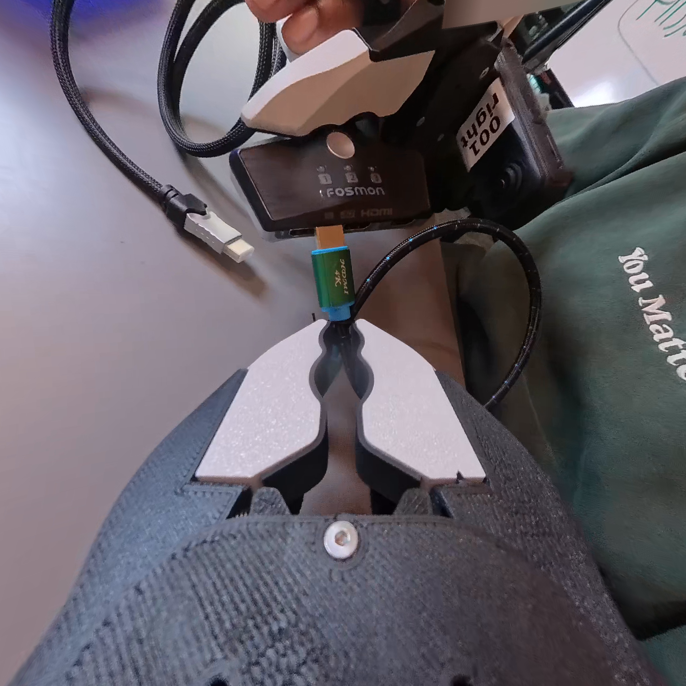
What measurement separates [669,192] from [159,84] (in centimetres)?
39.9

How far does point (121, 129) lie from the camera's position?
0.178 m

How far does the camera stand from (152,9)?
0.755ft

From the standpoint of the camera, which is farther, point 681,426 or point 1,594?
point 681,426

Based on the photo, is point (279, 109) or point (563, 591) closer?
point (563, 591)

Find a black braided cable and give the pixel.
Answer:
[535,297]

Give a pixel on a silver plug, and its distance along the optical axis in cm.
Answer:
(213, 232), 16.9 cm

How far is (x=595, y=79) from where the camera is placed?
48.4 centimetres

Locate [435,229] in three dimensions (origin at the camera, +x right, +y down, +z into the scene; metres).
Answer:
(0.047, -0.058, 0.147)

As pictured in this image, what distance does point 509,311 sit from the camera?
0.873 feet

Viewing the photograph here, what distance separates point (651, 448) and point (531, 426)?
7.0cm

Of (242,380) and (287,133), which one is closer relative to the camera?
(242,380)

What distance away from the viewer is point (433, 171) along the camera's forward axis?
0.230m

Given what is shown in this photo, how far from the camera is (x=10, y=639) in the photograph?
92 millimetres

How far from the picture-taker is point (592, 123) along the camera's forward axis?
12.00 inches

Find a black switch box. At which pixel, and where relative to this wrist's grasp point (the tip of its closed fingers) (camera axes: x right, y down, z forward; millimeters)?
[334,185], offset (-3, -62, -14)

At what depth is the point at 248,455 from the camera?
68 millimetres

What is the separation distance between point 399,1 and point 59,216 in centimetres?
18.4

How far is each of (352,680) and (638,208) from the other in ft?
1.234

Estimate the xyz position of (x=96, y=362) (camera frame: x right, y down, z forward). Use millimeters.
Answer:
(-111, 9, 130)
